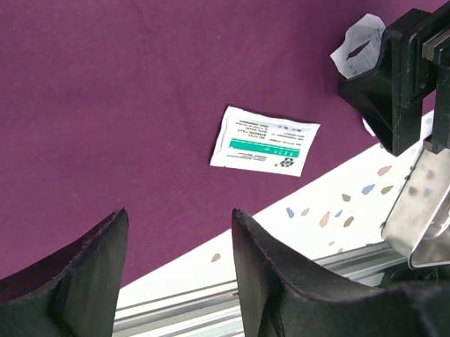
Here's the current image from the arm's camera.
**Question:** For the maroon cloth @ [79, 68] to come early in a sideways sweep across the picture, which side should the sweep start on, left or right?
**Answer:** left

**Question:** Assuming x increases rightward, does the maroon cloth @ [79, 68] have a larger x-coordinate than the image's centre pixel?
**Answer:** no

